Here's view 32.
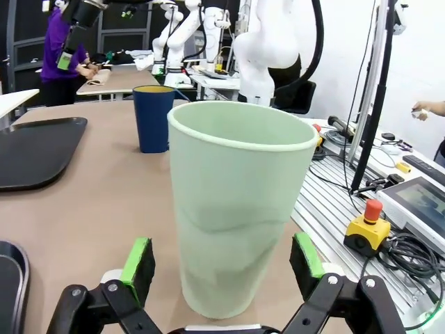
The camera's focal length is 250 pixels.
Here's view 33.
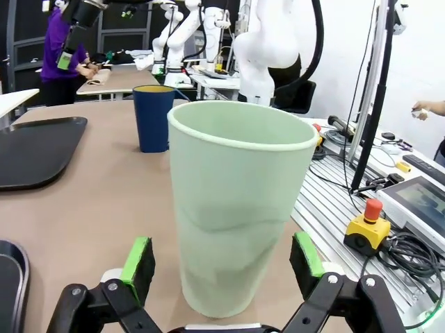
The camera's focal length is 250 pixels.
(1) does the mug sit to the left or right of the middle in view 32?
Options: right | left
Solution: left
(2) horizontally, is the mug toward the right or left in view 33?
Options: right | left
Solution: left
